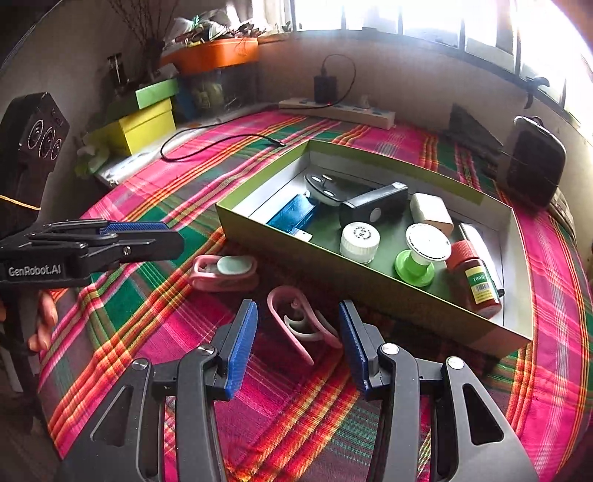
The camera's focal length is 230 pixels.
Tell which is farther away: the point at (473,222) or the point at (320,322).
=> The point at (473,222).
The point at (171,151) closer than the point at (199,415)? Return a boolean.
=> False
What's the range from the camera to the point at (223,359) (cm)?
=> Roughly 7.2 centimetres.
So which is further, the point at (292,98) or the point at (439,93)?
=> The point at (292,98).
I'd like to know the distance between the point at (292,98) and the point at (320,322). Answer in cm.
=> Roughly 55.6 centimetres.
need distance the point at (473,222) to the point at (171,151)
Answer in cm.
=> Roughly 47.6 centimetres.
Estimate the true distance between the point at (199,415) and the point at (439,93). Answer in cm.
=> Roughly 58.0 centimetres.
